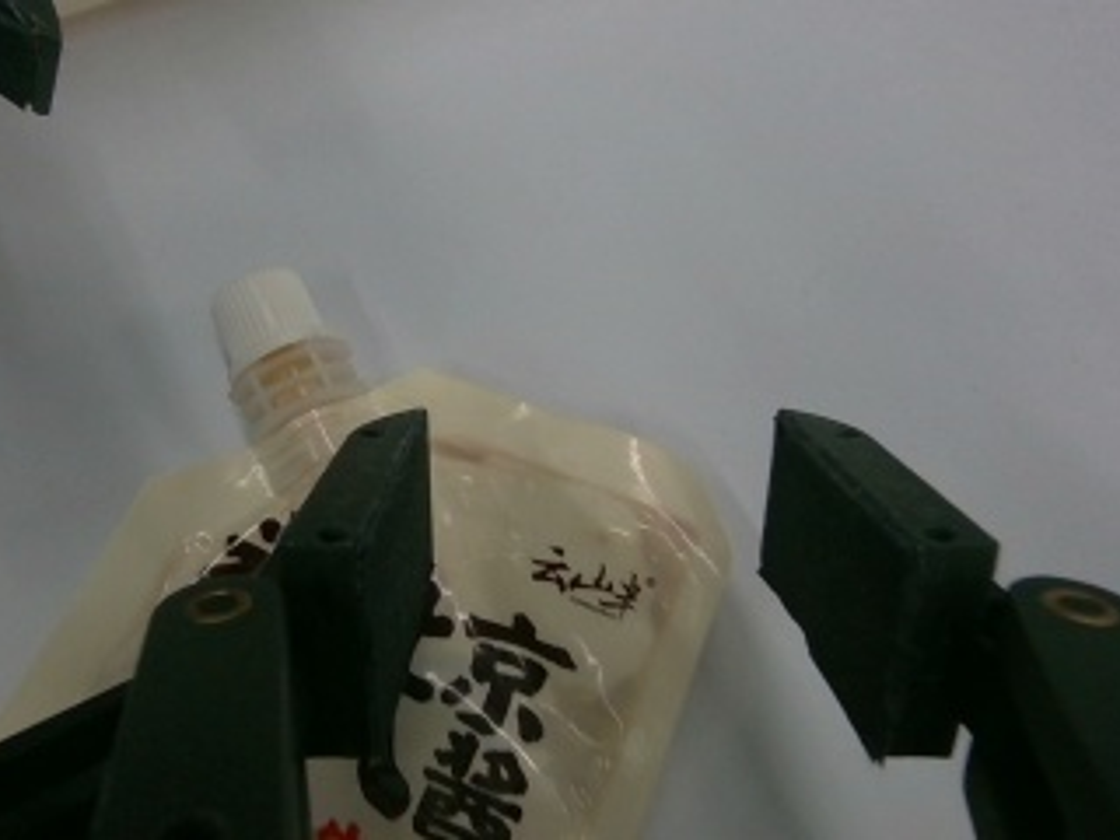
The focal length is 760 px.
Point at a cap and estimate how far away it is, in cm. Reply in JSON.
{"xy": [267, 320], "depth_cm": 13.9}
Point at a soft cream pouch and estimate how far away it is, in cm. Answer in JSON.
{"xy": [582, 551], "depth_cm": 12.1}
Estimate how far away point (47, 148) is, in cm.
16.0
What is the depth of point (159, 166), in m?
0.16
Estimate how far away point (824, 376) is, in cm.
14.3
